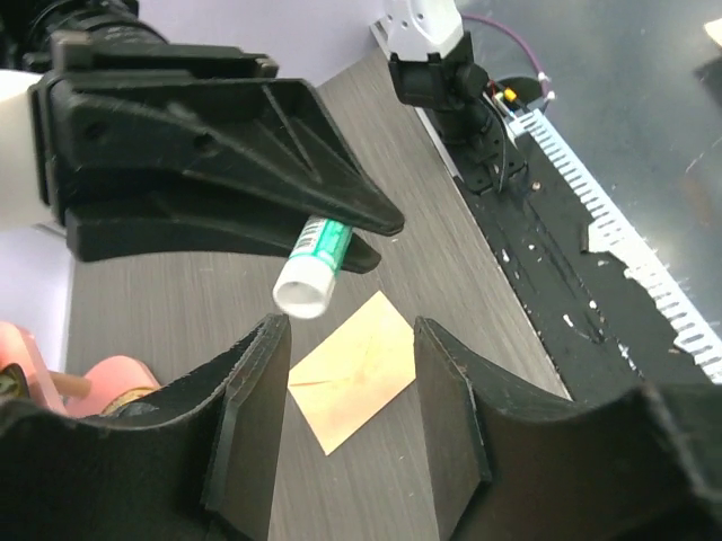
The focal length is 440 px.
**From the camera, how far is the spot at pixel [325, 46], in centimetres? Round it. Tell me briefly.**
The range from the camera to the spot at pixel [325, 46] is 74 cm.

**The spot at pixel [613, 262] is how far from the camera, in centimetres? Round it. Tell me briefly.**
The spot at pixel [613, 262] has a depth from the camera of 43 cm.

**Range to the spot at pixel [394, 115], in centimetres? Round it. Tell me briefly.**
The spot at pixel [394, 115] has a depth from the camera of 64 cm.

